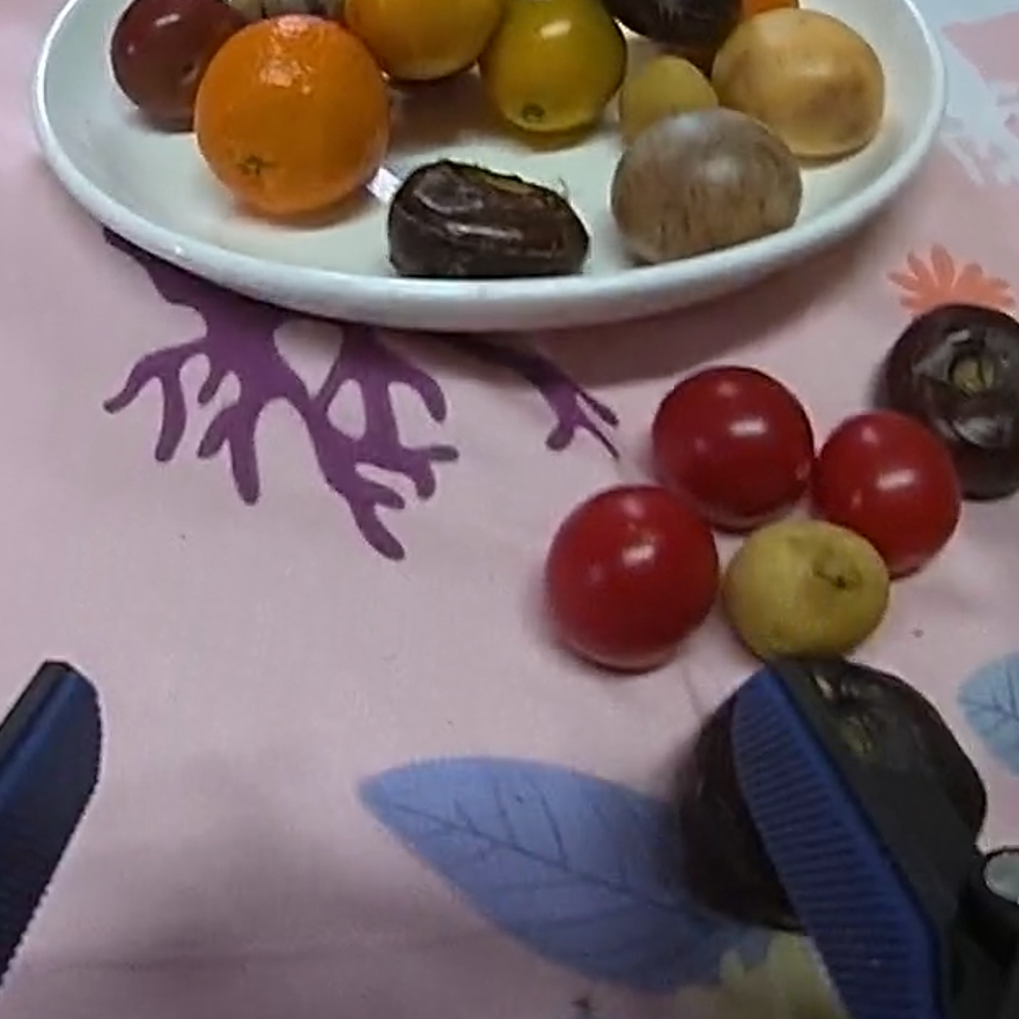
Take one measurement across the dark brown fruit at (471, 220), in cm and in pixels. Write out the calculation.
Real size ≈ 3.9 cm
Opposite edges: (388, 220), (581, 220)
Size in pixels = 581 - 388 = 193 px
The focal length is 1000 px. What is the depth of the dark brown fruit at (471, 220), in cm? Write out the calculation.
Depth = focal length · real size / size in pixels = 1000 · 3.9 / 193 = 20.2 cm
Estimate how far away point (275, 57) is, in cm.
21.2
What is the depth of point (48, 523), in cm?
19.4
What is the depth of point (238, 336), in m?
0.211
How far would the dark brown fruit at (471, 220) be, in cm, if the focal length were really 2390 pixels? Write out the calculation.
Depth = focal length · real size / size in pixels = 2390 · 3.9 / 193 = 48.3 cm
